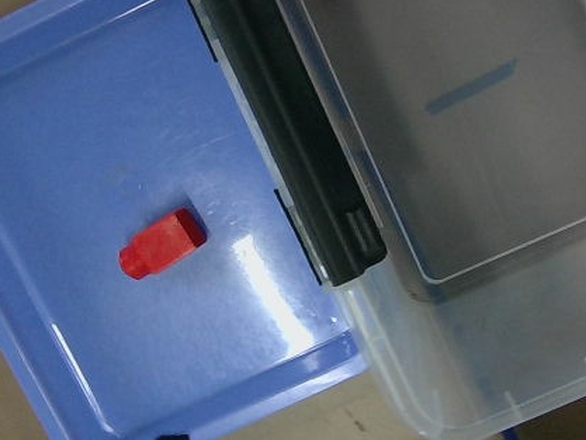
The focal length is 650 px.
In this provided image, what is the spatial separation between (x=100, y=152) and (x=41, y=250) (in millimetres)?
89

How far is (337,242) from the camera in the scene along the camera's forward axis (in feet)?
1.036

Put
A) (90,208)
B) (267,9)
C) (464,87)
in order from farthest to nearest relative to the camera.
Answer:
(90,208)
(464,87)
(267,9)

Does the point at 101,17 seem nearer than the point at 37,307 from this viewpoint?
Yes

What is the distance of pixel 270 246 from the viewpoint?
49.4 centimetres

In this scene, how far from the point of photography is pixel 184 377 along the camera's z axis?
20.33 inches

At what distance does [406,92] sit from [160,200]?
20.0 cm

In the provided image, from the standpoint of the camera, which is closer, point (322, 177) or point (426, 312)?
point (322, 177)

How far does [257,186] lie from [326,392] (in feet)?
0.553

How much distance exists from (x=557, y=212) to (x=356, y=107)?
0.168 metres

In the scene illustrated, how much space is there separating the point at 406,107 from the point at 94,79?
0.753 feet

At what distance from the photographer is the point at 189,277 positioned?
1.655 feet

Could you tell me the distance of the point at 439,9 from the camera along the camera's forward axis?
1.491ft

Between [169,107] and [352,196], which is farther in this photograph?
[169,107]

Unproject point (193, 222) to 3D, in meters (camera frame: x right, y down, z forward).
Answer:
(-0.074, 0.002, 0.492)

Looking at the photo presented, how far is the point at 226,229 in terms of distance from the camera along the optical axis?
496 mm

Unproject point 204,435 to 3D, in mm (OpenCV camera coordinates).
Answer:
(-66, 161, 498)

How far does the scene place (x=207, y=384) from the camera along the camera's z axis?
0.516 m

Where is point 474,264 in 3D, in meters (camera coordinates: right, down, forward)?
(0.136, 0.034, 0.481)

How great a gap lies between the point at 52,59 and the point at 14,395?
26.2 cm

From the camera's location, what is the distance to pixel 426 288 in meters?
0.487

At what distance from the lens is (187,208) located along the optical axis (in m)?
0.496

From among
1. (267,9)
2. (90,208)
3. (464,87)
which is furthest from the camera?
(90,208)
